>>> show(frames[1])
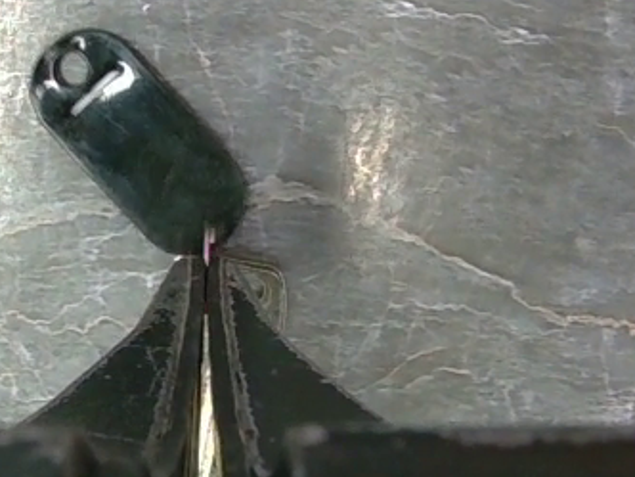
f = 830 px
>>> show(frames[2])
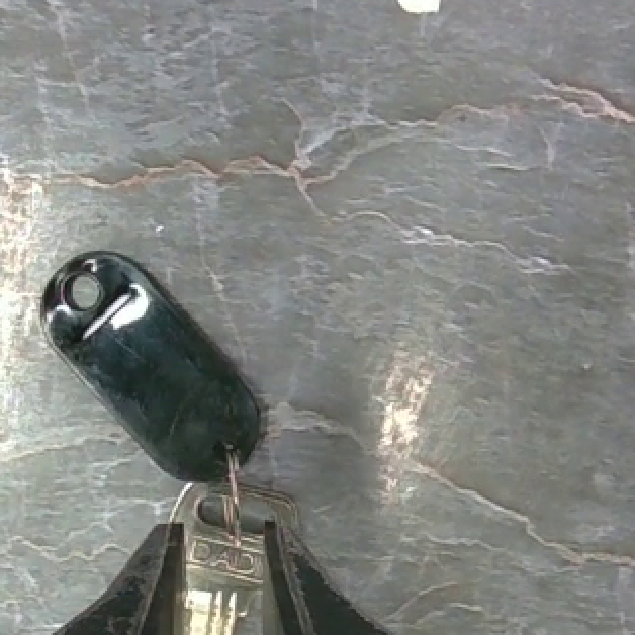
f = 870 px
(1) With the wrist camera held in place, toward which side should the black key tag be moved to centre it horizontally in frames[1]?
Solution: Right
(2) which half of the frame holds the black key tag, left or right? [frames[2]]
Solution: Left
